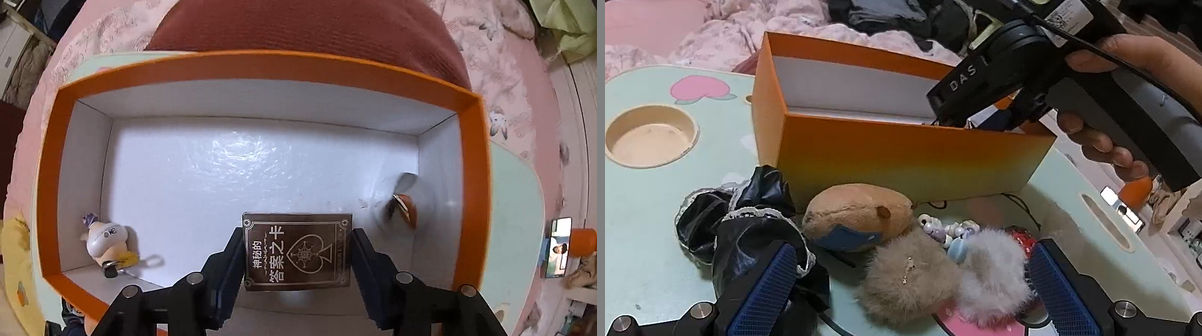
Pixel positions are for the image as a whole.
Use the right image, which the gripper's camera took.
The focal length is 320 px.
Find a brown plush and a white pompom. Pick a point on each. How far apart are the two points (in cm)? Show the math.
Brown plush: at (856, 212), depth ≈ 12.8 cm
White pompom: at (994, 282), depth ≈ 14.4 cm
Offset across the image ≈ 7.4 cm
Depth offset = 14.4 - 12.8 = 1.6 cm
Distance = √(offset across the image² + depth offset²) = √(7.4² + 1.6²) = 7.6 cm
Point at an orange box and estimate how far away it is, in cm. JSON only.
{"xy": [913, 160], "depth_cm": 17.8}
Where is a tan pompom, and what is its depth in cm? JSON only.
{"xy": [905, 282], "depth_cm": 12.5}
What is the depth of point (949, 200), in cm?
22.8
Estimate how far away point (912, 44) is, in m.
0.959
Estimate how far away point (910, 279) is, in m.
0.126
